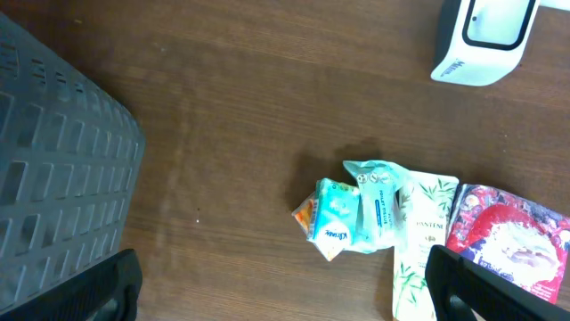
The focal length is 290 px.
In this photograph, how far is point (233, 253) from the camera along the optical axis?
384 millimetres

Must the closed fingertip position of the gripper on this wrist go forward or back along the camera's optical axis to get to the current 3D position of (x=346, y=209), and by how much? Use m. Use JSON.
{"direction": "forward", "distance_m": 0.249}

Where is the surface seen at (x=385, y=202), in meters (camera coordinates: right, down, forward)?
(0.119, 0.050, 0.345)

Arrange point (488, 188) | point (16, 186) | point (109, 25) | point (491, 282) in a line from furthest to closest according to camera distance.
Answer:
point (109, 25)
point (488, 188)
point (16, 186)
point (491, 282)

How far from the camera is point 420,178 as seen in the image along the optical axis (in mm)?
377

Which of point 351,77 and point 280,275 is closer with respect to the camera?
point 280,275

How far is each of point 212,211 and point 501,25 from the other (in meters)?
0.426

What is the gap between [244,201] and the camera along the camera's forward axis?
390 millimetres

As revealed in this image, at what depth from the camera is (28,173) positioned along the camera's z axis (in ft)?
0.617

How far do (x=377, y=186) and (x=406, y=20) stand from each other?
251mm

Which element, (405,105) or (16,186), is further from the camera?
(405,105)

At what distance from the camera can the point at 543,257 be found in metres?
0.323

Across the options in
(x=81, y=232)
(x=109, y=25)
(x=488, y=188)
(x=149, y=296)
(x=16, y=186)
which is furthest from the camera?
(x=109, y=25)

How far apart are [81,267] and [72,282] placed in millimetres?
274

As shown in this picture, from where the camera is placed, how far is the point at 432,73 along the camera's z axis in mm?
398

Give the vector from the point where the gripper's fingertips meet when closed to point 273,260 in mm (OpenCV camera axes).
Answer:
(-14, 99, 289)

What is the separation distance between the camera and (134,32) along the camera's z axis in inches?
16.01

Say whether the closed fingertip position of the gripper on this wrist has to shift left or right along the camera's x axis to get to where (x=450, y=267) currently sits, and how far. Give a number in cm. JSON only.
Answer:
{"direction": "right", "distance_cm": 4.7}

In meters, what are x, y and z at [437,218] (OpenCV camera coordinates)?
(0.187, 0.071, 0.353)

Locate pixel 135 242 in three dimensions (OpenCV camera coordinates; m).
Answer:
(-0.199, 0.108, 0.383)

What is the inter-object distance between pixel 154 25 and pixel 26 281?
0.344 meters

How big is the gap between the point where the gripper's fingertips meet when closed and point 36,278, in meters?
0.237

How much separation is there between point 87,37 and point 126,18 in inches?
2.39

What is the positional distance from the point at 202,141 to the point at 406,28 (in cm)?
33.2

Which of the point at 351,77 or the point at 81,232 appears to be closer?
the point at 81,232

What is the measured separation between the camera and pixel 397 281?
1.188 feet

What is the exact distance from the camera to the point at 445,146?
0.401 metres
